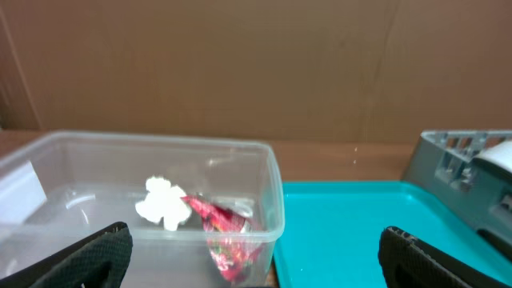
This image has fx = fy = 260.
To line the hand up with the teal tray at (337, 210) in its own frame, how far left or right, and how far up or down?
5.1 inches right, then 8.2 inches down
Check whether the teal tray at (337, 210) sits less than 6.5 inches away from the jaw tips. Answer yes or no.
no
